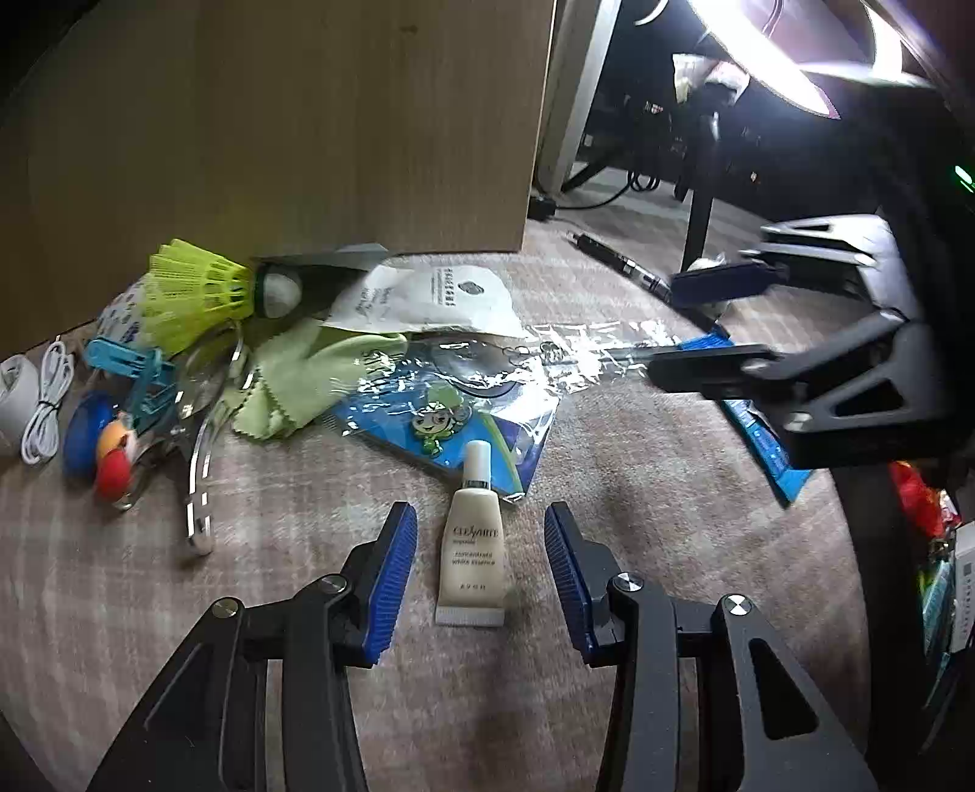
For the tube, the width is 22 millimetres.
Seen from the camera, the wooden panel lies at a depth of 147 millimetres.
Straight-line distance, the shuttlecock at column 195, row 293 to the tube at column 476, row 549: 167 millimetres.
